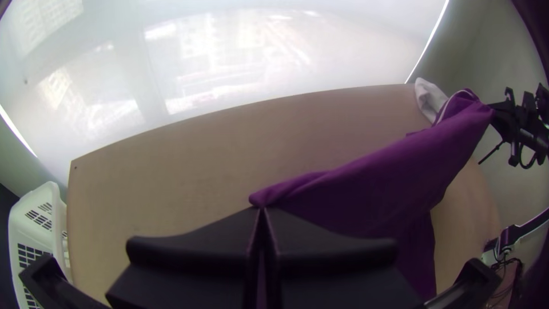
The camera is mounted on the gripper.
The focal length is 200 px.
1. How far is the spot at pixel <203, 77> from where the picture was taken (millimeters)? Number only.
559
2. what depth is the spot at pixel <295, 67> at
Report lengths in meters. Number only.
0.648
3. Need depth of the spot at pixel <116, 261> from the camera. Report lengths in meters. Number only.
0.220
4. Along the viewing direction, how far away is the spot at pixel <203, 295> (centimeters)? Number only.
3.3
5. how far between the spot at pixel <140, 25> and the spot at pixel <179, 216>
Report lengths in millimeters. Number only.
445
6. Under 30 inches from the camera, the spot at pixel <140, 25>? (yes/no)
Yes
